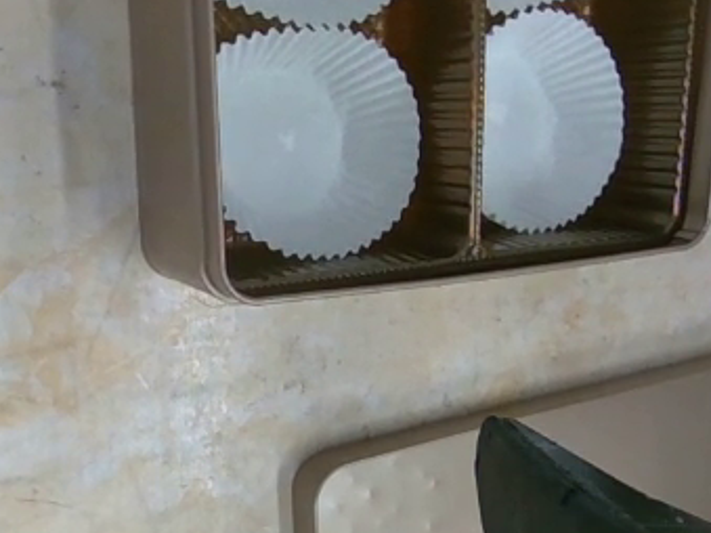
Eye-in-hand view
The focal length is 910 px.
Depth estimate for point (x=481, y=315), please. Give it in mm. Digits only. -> 384
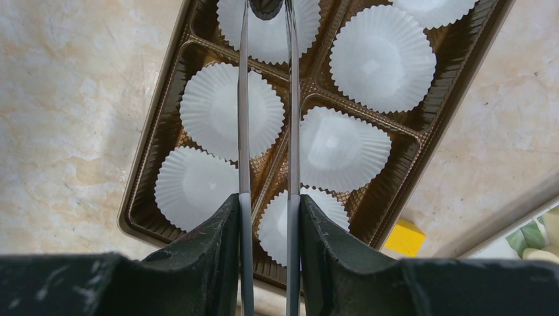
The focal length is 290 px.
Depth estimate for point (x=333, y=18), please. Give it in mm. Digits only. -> 211
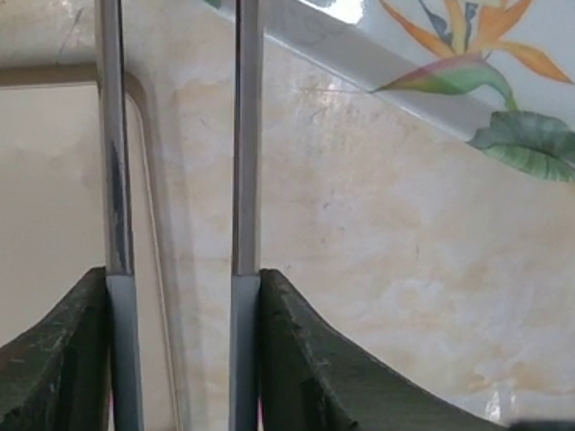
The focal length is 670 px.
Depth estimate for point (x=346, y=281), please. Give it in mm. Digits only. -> 281
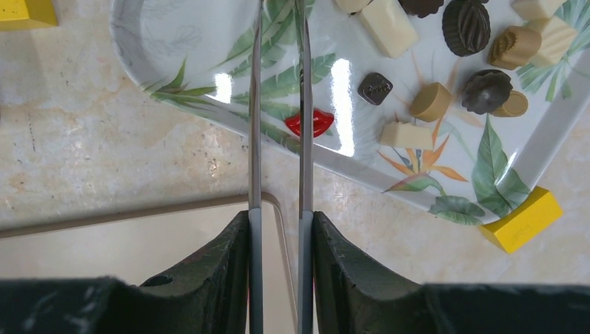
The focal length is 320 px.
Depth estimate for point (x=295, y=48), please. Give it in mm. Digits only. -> 209
